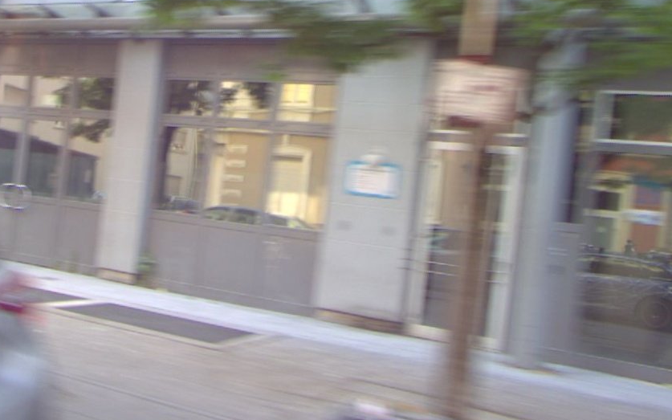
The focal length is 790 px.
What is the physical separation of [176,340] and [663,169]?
6752 millimetres

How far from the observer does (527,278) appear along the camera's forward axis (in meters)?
8.69

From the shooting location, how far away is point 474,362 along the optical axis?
219 inches

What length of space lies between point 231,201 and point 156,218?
3.92 ft

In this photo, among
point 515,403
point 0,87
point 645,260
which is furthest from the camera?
point 0,87

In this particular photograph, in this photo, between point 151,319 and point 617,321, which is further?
point 617,321

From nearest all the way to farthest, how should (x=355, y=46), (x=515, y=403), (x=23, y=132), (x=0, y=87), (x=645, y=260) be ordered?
(x=355, y=46), (x=515, y=403), (x=645, y=260), (x=23, y=132), (x=0, y=87)

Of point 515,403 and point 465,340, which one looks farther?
point 515,403

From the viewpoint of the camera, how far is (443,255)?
13609 millimetres

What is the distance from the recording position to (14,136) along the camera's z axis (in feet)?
47.8

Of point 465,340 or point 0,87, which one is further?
point 0,87

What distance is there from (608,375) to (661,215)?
67.3 inches

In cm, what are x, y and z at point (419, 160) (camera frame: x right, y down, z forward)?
(95, -57, 984)

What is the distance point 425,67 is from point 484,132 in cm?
459

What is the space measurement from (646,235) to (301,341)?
378 cm

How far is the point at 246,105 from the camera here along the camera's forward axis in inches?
638

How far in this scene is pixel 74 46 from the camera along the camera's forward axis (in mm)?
11765

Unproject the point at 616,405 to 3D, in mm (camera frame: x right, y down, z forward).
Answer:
(2393, 1653, 7611)

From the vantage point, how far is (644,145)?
9188 mm

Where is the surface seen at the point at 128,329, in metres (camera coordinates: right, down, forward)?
(-2.05, 1.15, 7.68)

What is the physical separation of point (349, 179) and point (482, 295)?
15.3 ft

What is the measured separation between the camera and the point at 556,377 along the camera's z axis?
27.9 feet

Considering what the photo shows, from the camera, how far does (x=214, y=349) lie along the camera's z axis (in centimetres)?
727
